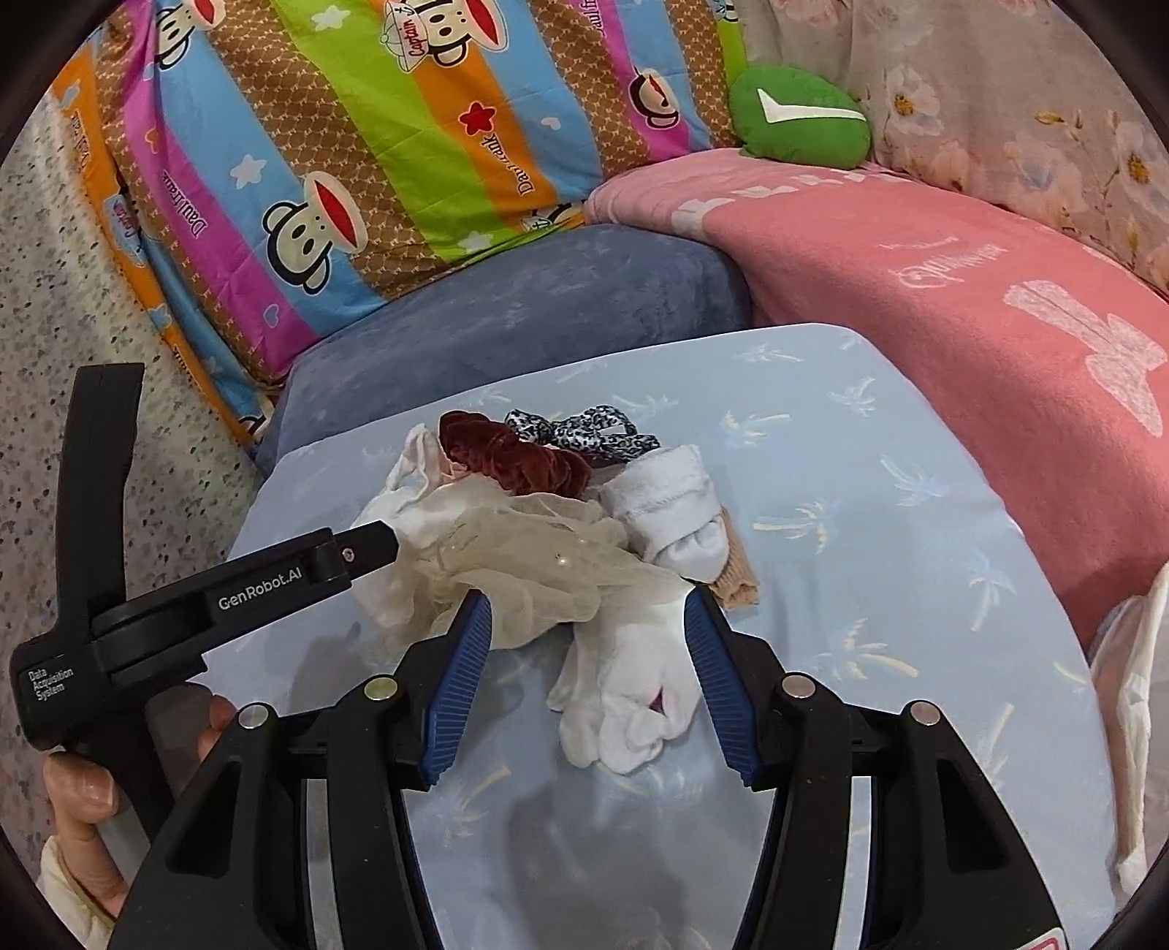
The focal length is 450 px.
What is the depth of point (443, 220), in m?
0.708
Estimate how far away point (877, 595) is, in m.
0.197
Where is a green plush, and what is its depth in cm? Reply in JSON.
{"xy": [773, 130], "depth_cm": 74.5}
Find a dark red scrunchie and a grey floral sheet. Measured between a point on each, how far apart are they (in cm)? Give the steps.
Dark red scrunchie: at (473, 440), depth ~ 20.6 cm
Grey floral sheet: at (903, 585), depth ~ 19.5 cm
Offset in the image plane ~ 23.3 cm
Depth offset = 20.6 - 19.5 = 1.1 cm
Straight-line distance = sqrt(offset in the image plane**2 + depth offset**2) = sqrt(23.3**2 + 1.1**2) = 23.3 cm
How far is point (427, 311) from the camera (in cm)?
69.7
